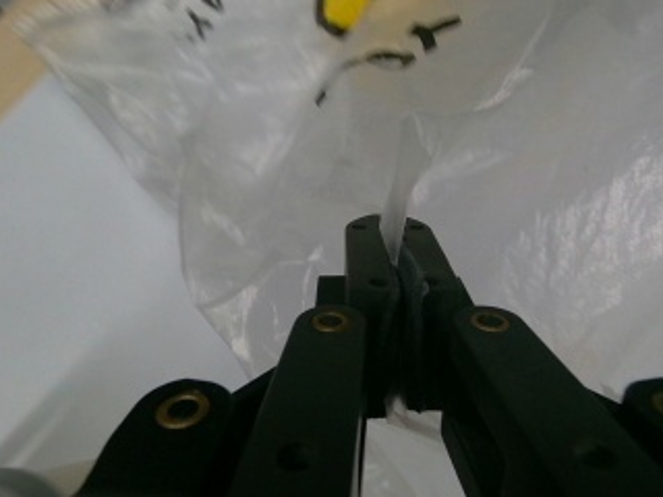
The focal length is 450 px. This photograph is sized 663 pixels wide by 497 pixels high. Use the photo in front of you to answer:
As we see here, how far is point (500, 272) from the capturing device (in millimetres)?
218

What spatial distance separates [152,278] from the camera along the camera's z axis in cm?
24.6

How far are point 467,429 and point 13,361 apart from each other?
267mm

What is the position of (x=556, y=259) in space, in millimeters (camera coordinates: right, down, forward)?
(109, 6, 212)

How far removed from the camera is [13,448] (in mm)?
242

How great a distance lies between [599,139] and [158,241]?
0.774ft

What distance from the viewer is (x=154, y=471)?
0.051 meters

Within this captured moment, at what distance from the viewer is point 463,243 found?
22.6 centimetres

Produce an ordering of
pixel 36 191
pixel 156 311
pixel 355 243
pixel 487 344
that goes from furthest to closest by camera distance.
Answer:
pixel 36 191 → pixel 156 311 → pixel 355 243 → pixel 487 344

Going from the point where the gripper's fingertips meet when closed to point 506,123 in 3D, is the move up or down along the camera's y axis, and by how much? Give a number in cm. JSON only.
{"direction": "up", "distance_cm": 6.7}

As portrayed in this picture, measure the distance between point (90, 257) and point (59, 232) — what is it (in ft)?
0.086

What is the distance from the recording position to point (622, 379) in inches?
7.65

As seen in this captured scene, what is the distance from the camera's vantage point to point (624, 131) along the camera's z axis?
0.708ft

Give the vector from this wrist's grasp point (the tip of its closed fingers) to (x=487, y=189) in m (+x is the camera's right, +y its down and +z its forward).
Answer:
(0.065, -0.032, 0.116)

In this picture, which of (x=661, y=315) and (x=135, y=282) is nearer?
(x=661, y=315)

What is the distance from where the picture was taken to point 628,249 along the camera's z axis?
20.5 centimetres

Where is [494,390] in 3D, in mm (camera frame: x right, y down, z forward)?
(22, 19, 60)

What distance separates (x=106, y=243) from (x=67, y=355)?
0.207 ft

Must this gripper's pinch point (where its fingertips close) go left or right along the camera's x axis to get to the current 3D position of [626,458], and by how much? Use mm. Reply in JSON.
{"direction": "right", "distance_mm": 17}

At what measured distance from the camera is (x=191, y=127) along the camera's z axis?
0.259 m

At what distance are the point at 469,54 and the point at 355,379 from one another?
221 mm

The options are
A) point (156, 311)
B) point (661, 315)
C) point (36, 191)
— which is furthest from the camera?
point (36, 191)

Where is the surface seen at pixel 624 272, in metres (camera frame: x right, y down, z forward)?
(0.138, 0.011, 0.204)

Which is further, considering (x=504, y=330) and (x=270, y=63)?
(x=270, y=63)

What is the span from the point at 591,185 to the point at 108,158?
0.263m

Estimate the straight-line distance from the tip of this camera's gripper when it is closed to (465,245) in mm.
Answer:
126

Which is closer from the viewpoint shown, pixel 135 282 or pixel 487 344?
pixel 487 344
